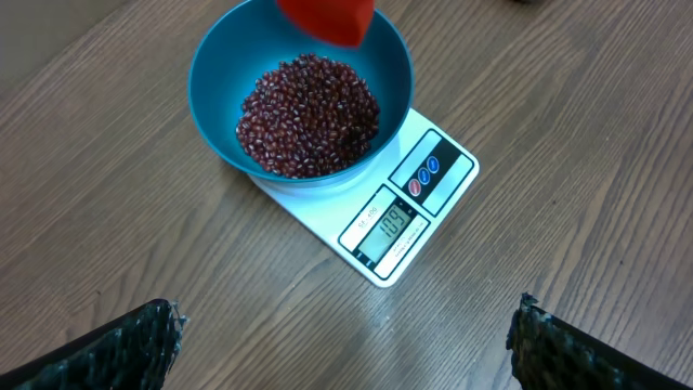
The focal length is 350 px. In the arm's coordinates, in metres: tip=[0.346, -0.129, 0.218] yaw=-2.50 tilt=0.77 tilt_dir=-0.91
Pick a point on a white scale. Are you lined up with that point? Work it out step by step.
White scale: at (374, 210)
Going straight down, the gripper lands at: (351, 313)
Offset right in the image ≈ 0.019 m
Offset up in the image ≈ 0.087 m
Image right, in the arm's axes = (cos(yaw), sin(yaw)) = (cos(-2.50), sin(-2.50)) = (-0.801, -0.598)
Image up, in the arm's axes = (-sin(yaw), cos(yaw)) = (0.598, -0.801)
Move = offset right × image right + offset up × image up = 0.019 × (-0.801, -0.598) + 0.087 × (0.598, -0.801) = (0.037, -0.081) m
Target = tip + move = (0.346, -0.129) + (0.037, -0.081) = (0.383, -0.210) m
Distance to move = √(0.037² + (-0.081)²) = 0.089 m
Lined up (within 0.02 m)? 0.089 ≥ 0.02, so no
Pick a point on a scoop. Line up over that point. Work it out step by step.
Scoop: at (332, 20)
Going straight down, the gripper lands at: (351, 313)
Offset right in the image ≈ -0.012 m
Offset up in the image ≈ 0.173 m
Image right, in the arm's axes = (cos(yaw), sin(yaw)) = (cos(-2.50), sin(-2.50)) = (-0.801, -0.598)
Image up, in the arm's axes = (-sin(yaw), cos(yaw)) = (0.598, -0.801)
Move = offset right × image right + offset up × image up = -0.012 × (-0.801, -0.598) + 0.173 × (0.598, -0.801) = (0.113, -0.131) m
Target = tip + move = (0.346, -0.129) + (0.113, -0.131) = (0.459, -0.260) m
Distance to move = √(0.113² + (-0.131)²) = 0.173 m
Lined up to begin with (within 0.02 m)? 0.173 ≥ 0.02, so no
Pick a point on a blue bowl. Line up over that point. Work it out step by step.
Blue bowl: at (253, 39)
Going straight down, the gripper lands at: (351, 313)
Offset right in the image ≈ -0.085 m
Offset up in the image ≈ 0.225 m
Image right, in the arm's axes = (cos(yaw), sin(yaw)) = (cos(-2.50), sin(-2.50)) = (-0.801, -0.598)
Image up, in the arm's axes = (-sin(yaw), cos(yaw)) = (0.598, -0.801)
Move = offset right × image right + offset up × image up = -0.085 × (-0.801, -0.598) + 0.225 × (0.598, -0.801) = (0.203, -0.129) m
Target = tip + move = (0.346, -0.129) + (0.203, -0.129) = (0.549, -0.258) m
Distance to move = √(0.203² + (-0.129)²) = 0.241 m
Lined up to begin with (within 0.02 m)? 0.241 ≥ 0.02, so no
